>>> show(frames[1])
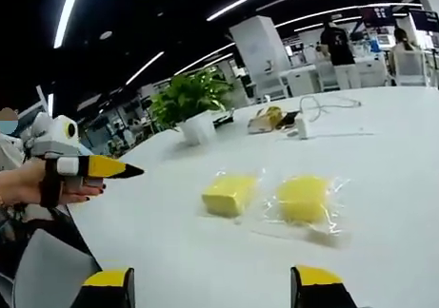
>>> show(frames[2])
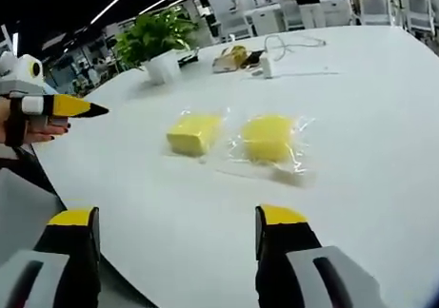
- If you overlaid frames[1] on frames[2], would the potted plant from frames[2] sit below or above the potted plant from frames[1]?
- above
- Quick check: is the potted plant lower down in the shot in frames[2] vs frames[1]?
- no
